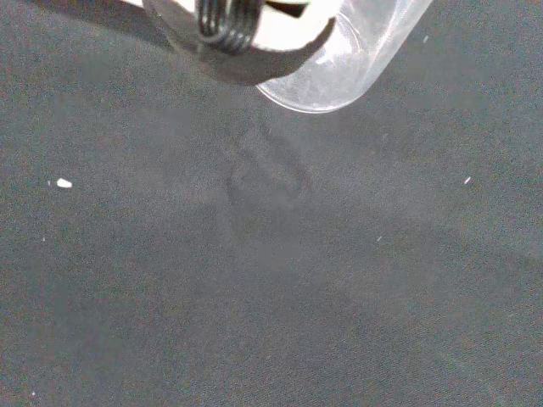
(1) Can you tell if point 476,330 is more than 50cm away from the camera?
[1] Yes
[2] No
Solution: [2] No
(2) Give me the depth of point 137,144.
[1] 43.2cm
[2] 24.7cm
[3] 75.4cm
[4] 14.2cm
Solution: [2] 24.7cm
(3) Need depth of point 168,102 from the camera.
[1] 25.8cm
[2] 42.7cm
Solution: [1] 25.8cm
(4) Point 137,144 is how far from point 251,226?
[1] 14.3cm
[2] 6.7cm
[3] 30.4cm
[4] 64.7cm
Solution: [2] 6.7cm
(5) Of point 394,69 and point 251,226, which sits deeper in the scene?
[1] point 394,69
[2] point 251,226
Solution: [1] point 394,69
(6) Say how far point 93,84 is from point 168,102.
[1] 3.6cm
[2] 0.6cm
[3] 2.0cm
[4] 1.1cm
Solution: [1] 3.6cm
(7) How far into the scene is point 93,84, counting from the camera?
[1] 106.8cm
[2] 52.0cm
[3] 25.3cm
Solution: [3] 25.3cm
